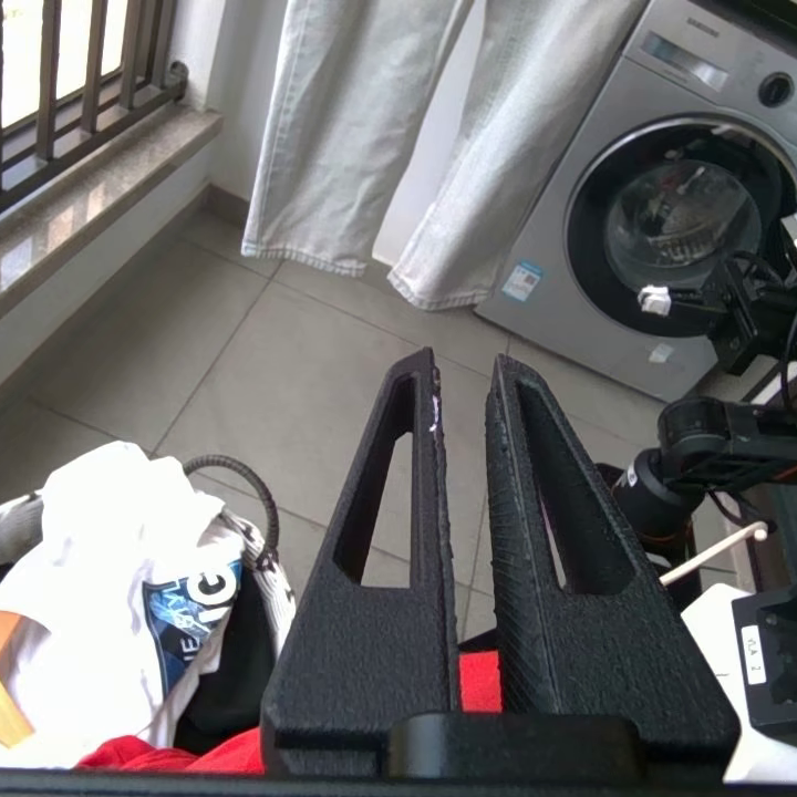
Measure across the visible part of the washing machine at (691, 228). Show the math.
Physical size ~ 77.5 cm
Opposite edges: (609, 374), (795, 45)
Size in the image = sqrt((795 - 609)**2 + (374 - 45)**2) = 378 px
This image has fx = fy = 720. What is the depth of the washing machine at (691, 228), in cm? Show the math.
Distance = focal length * physical size / size in the image = 720 * 77.5 / 378 = 147.6 cm
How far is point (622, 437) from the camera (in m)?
1.724
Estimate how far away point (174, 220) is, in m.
1.558
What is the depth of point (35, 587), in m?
0.649
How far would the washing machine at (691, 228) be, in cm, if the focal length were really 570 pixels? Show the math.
Distance = focal length * physical size / size in the image = 570 * 77.5 / 378 = 116.9 cm
